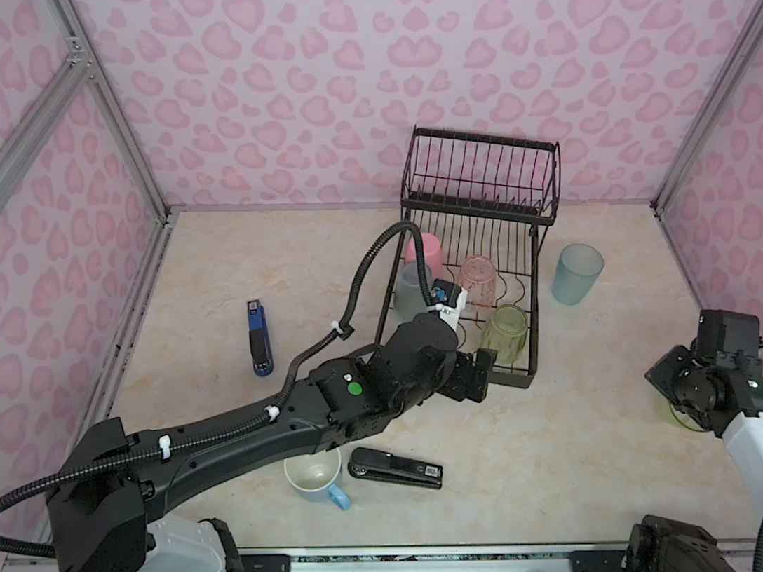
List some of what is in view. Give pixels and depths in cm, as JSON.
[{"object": "white mug blue handle", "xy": [313, 478], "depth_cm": 83.9}, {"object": "black stapler", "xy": [365, 462], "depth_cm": 80.6}]
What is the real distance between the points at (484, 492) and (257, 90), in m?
0.835
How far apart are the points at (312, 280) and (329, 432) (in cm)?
60.7
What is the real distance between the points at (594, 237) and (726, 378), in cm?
65.1
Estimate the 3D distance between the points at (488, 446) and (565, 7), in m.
0.772
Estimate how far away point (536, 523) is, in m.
0.809
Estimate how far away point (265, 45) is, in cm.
97.0
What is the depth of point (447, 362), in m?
0.556
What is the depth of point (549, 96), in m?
1.055
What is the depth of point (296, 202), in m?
1.258
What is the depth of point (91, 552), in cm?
40.1
